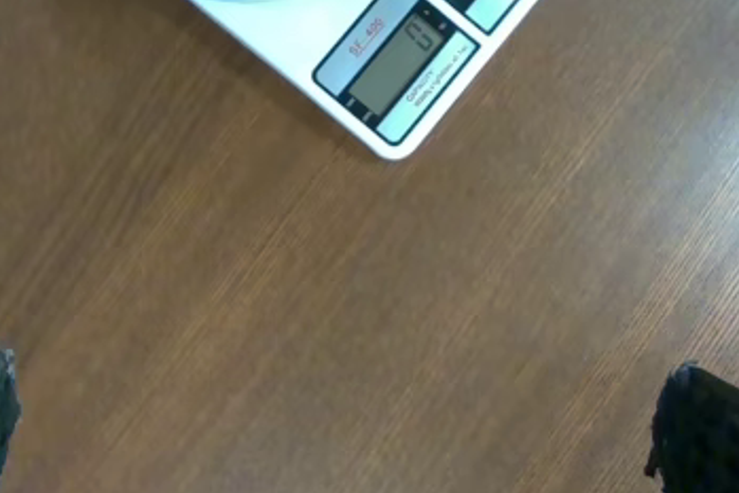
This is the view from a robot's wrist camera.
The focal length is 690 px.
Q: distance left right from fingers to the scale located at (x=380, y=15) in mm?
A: 17 millimetres to the right
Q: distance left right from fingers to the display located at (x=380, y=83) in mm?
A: 17 millimetres to the right
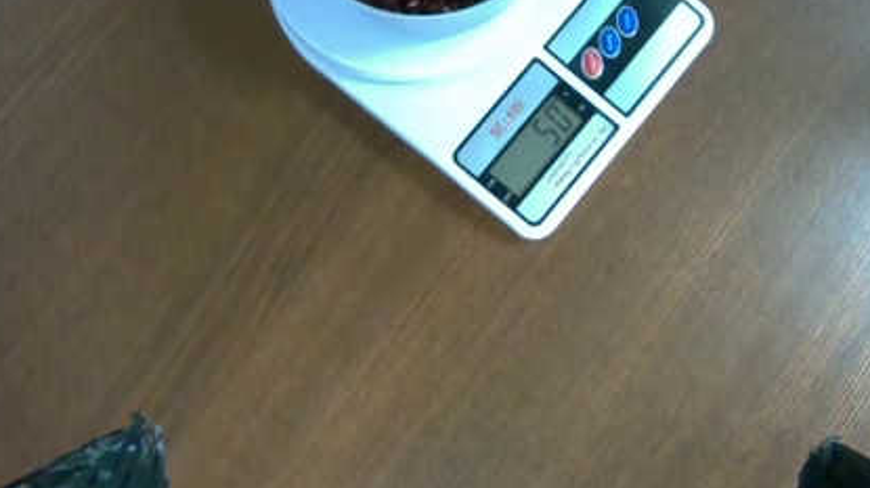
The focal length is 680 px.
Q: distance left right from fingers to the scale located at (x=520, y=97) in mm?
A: 15 millimetres to the right
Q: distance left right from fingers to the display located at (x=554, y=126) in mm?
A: 32 millimetres to the right
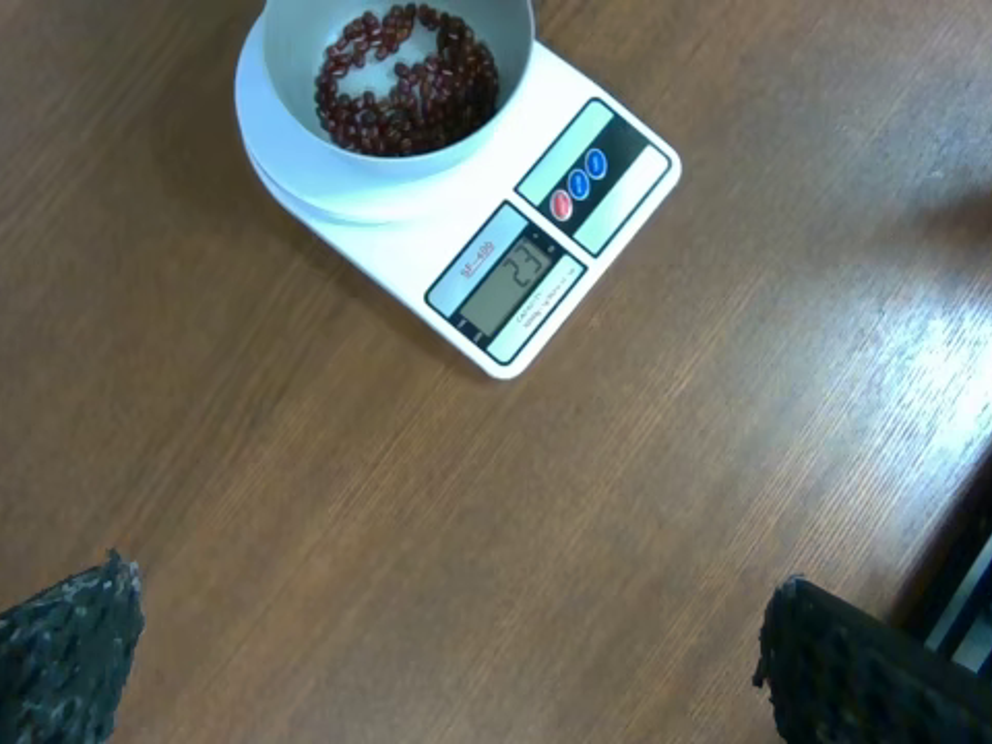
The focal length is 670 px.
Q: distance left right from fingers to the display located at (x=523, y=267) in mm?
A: 32 millimetres to the right
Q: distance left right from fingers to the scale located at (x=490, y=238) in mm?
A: 15 millimetres to the right
